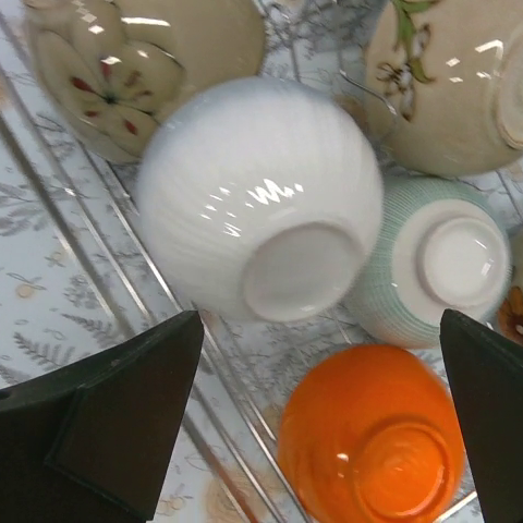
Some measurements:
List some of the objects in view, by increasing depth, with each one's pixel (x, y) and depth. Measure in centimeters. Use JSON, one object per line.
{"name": "white bowl", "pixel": [258, 198], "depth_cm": 15.6}
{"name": "beige floral bowl", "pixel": [116, 70], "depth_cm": 16.3}
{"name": "orange bowl", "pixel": [372, 433], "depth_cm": 21.6}
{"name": "light green striped bowl", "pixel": [440, 246], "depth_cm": 21.9}

